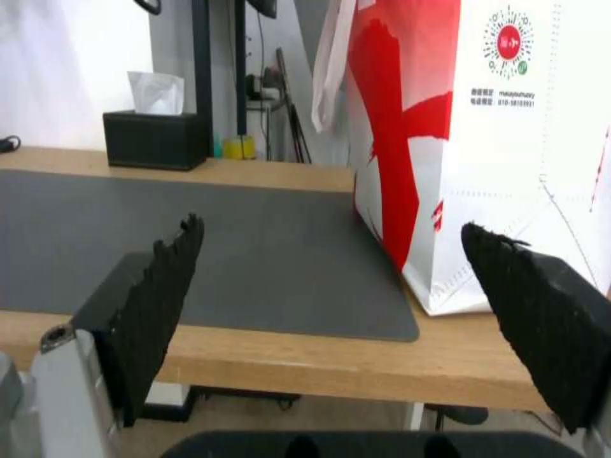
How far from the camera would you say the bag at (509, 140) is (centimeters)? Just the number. 25.8
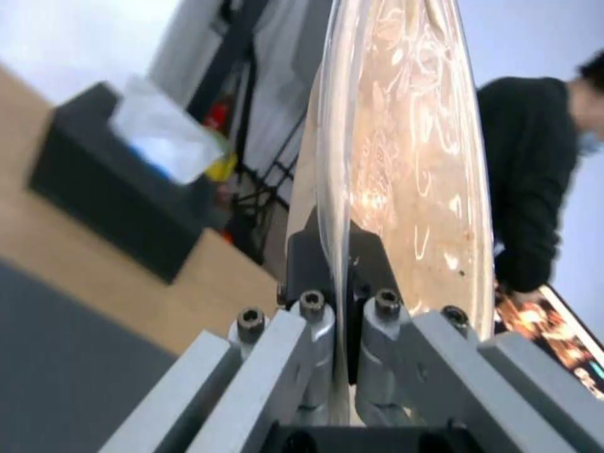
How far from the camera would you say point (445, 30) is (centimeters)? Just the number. 18.8
